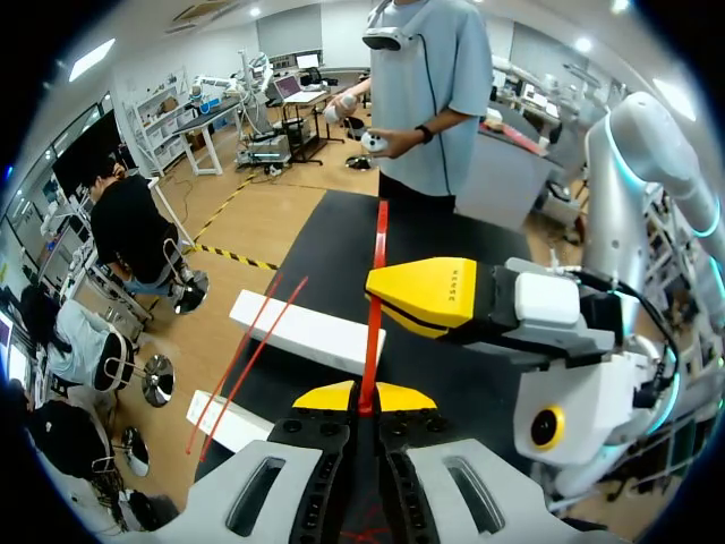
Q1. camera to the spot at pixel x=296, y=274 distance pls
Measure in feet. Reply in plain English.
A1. The spot at pixel x=296, y=274 sits 1.9 ft from the camera.

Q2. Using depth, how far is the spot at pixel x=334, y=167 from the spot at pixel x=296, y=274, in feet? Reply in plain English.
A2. The Euclidean distance from the spot at pixel x=334, y=167 to the spot at pixel x=296, y=274 measures 6.7 ft.

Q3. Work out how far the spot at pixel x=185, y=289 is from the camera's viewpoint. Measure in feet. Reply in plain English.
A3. The image puts the spot at pixel x=185, y=289 at a depth of 4.3 ft.

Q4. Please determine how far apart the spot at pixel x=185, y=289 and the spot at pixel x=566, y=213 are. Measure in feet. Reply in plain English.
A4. Going straight from the spot at pixel x=185, y=289 to the spot at pixel x=566, y=213 covers 10.7 ft.

